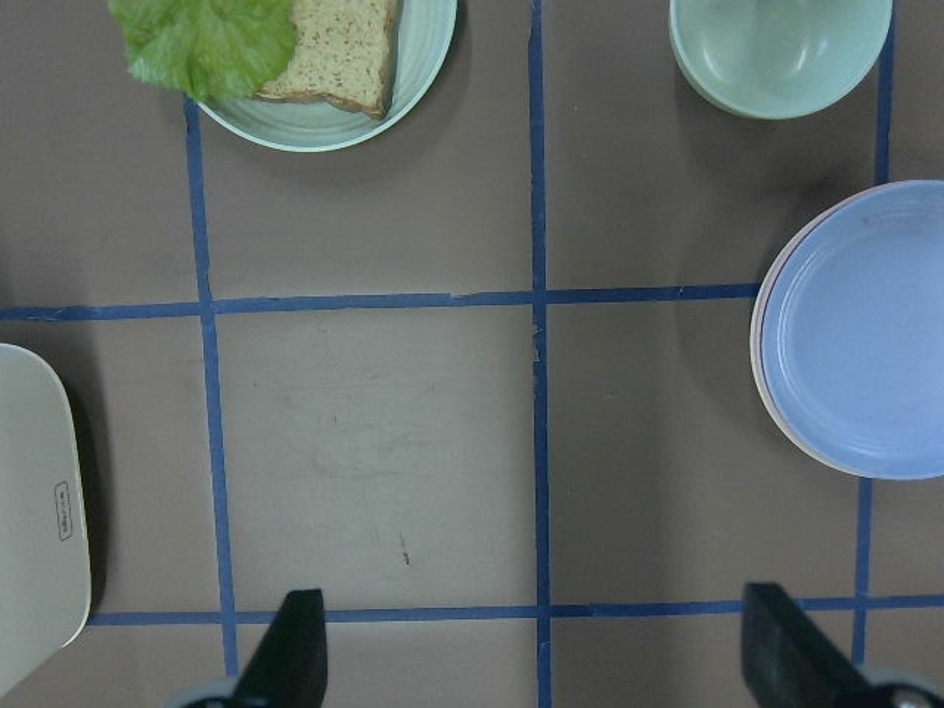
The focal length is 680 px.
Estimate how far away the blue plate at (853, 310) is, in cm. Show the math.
Physical span ≈ 18.7 cm
Opposite edges: (851, 201), (851, 472)
Apparent span = 472 − 201 = 271 px
Distance from the camera = focal length × physical span / apparent span = 680 × 18.7 / 271 = 46.9 cm
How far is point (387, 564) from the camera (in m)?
0.52
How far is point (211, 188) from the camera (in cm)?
48.7
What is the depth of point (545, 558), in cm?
51.8
